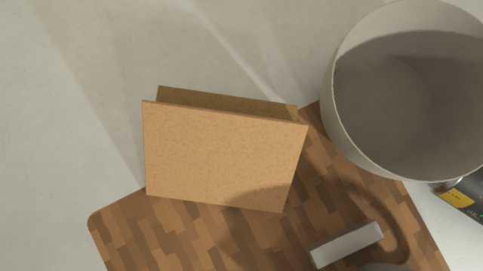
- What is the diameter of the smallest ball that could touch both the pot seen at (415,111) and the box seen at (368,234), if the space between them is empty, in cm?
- 5.0 cm
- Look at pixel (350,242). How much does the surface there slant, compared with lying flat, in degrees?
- 0 deg
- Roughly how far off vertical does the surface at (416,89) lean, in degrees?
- 90 deg
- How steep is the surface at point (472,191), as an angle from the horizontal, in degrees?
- 35 deg
